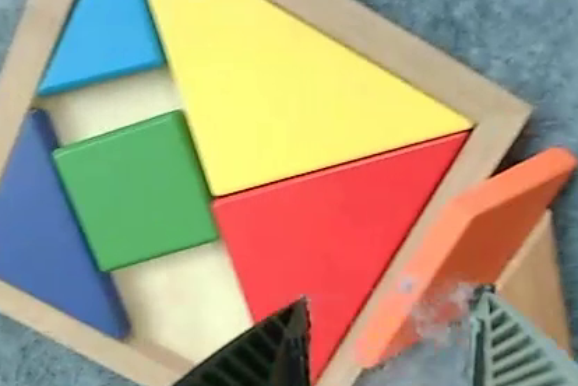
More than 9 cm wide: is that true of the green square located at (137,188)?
No

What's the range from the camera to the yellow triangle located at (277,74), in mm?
About 154 mm

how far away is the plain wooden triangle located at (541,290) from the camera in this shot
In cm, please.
About 16.6 cm

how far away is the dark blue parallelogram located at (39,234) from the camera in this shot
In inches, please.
About 6.7 in

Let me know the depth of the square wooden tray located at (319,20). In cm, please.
About 15.0 cm

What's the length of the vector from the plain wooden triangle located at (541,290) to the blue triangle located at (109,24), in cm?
About 12.7 cm

